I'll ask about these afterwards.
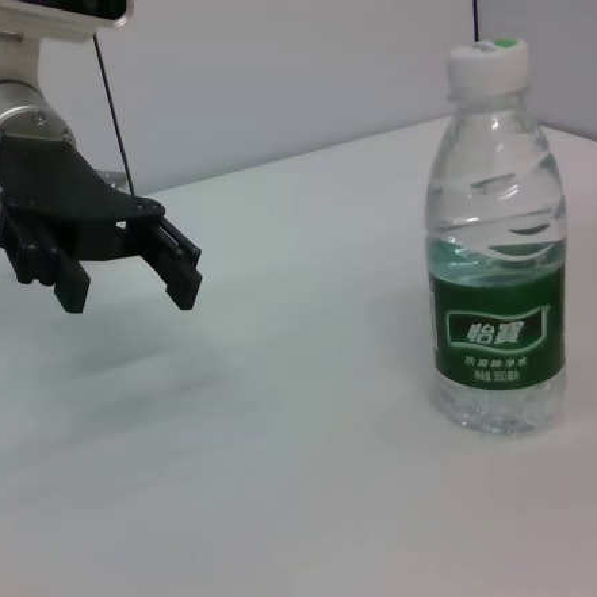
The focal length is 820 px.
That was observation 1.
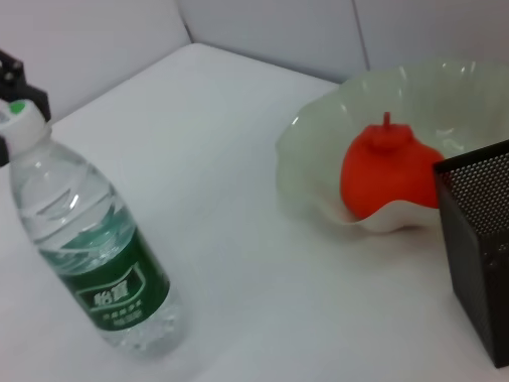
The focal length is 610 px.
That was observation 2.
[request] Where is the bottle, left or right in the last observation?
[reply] left
